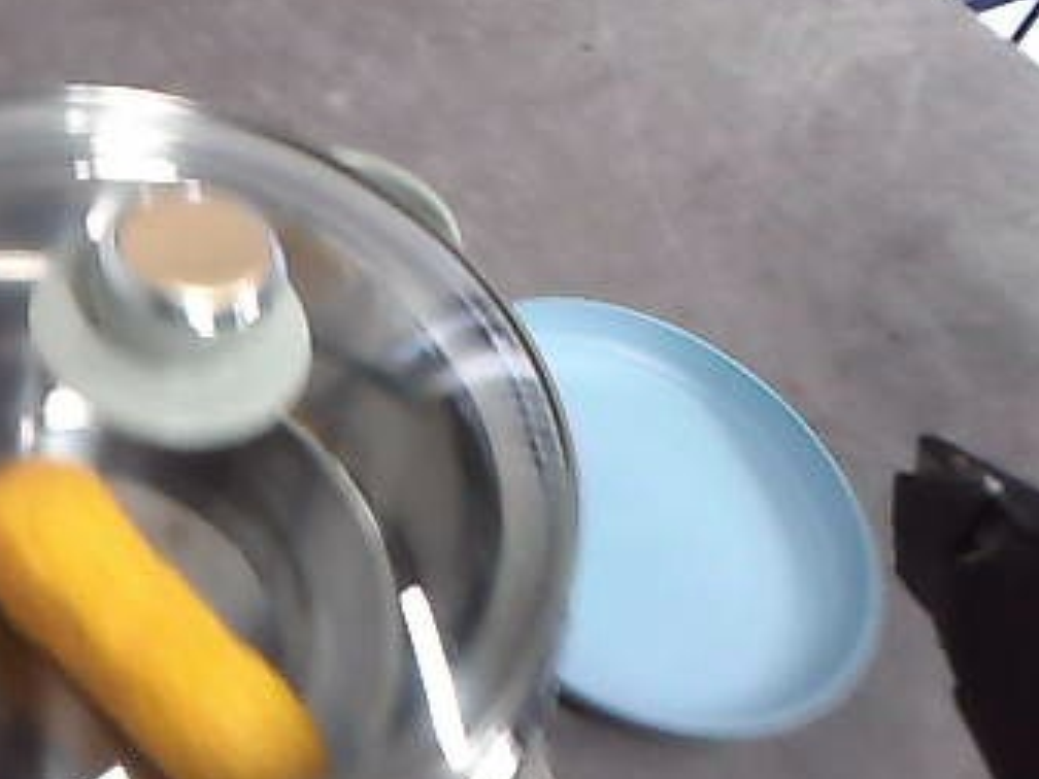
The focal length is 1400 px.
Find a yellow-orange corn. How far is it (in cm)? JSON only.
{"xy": [140, 632], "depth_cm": 37.9}
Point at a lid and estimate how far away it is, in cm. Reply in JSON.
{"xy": [354, 387], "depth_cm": 46.6}
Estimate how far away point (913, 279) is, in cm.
75.7
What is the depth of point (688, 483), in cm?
58.9
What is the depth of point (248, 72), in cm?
71.8
